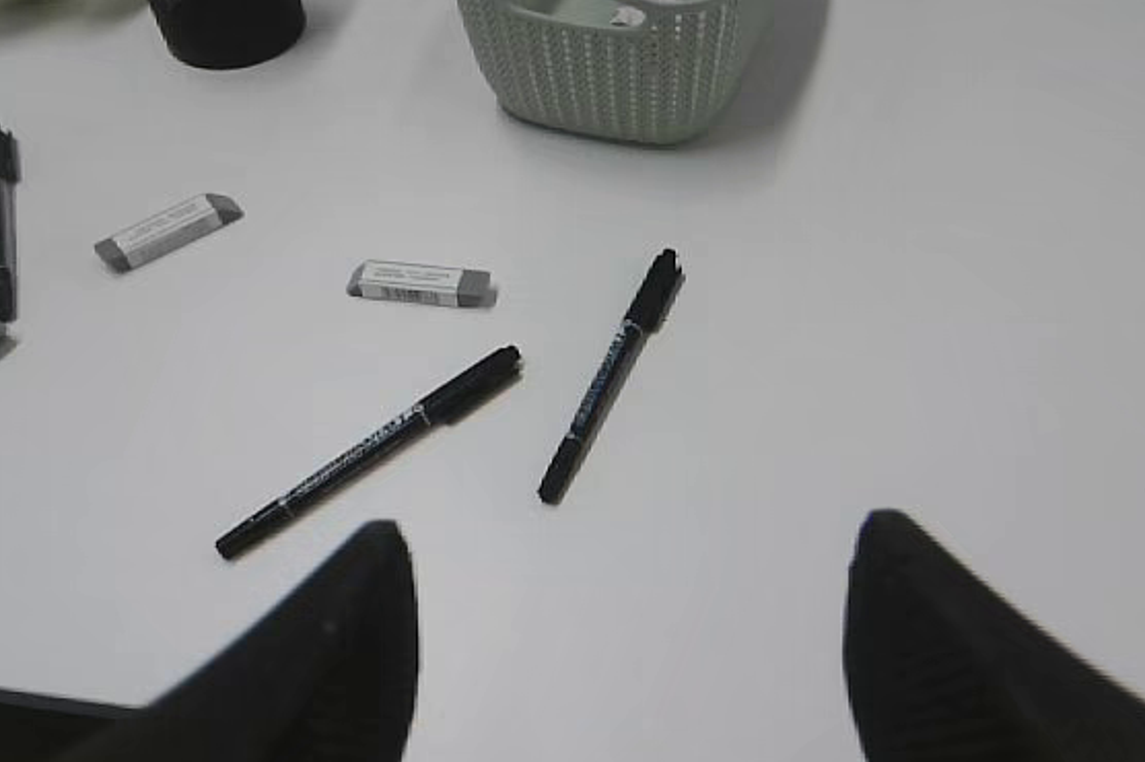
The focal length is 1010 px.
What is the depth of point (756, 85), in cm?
54.7
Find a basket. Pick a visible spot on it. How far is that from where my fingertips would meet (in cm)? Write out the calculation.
Where the fingertips would meet: pixel (636, 596), depth ≈ 12.1 cm
Basket: pixel (612, 31), depth ≈ 45.2 cm
Forward = object depth − fingertip depth = 45.2 − 12.1 = 33.1 cm
Right of the fingertips ≈ -1.4 cm
Down from the fingertips ≈ -18.3 cm
Straight-line distance = √(forward² + right² + down²) = √(33.1² + (-1.4)² + (-18.3)²) = 37.8 cm
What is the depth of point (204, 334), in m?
0.443
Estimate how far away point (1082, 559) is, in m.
0.374
